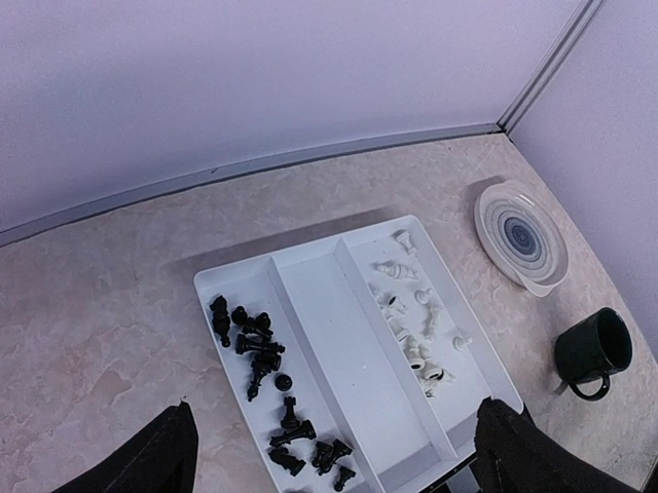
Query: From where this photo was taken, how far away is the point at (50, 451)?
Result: 0.223 metres
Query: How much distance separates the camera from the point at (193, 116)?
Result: 0.372 metres
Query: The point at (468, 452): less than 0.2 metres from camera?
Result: nope
